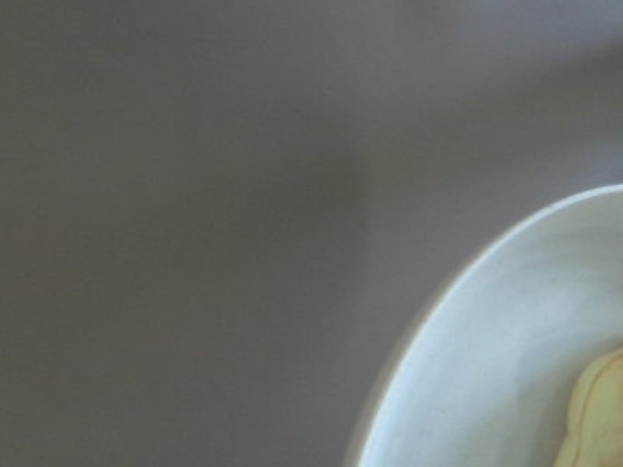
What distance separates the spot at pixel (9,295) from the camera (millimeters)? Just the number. 274
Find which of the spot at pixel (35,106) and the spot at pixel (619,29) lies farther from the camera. spot at pixel (619,29)
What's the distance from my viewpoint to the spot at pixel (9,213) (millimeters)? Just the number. 275
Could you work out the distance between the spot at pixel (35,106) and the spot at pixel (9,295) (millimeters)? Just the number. 83
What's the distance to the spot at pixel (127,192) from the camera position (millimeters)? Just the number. 294
